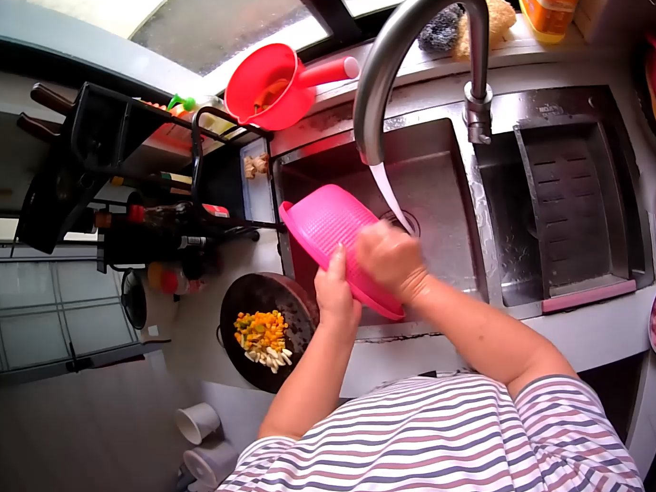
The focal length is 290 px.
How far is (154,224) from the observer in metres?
0.48

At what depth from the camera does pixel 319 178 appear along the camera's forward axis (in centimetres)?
68.5

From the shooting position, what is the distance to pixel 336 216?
0.47 metres

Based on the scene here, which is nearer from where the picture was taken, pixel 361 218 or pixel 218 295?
pixel 361 218

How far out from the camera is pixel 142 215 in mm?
446

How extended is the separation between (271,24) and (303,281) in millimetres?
2305

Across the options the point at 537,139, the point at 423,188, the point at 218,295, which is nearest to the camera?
the point at 537,139

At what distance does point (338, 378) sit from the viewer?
14.93 inches

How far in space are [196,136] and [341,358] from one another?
0.40 m

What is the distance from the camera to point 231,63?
780 mm

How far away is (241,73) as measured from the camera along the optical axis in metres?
0.50

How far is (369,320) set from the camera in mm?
527

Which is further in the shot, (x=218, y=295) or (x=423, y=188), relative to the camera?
(x=218, y=295)

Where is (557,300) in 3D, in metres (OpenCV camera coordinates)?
(0.378, 0.093, 0.371)

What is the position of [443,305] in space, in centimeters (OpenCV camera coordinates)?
(14.8, 7.8, 35.1)

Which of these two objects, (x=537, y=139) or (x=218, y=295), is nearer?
(x=537, y=139)

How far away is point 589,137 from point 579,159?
0.188 feet

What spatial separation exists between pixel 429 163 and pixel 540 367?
525 mm

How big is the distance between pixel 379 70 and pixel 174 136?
2.056ft

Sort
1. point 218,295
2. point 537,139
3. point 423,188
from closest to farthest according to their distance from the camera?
point 537,139, point 423,188, point 218,295

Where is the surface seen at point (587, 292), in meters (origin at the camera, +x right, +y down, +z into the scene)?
(0.433, 0.081, 0.342)

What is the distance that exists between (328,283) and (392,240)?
0.342 ft

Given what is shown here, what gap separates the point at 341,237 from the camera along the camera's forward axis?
44.1 centimetres
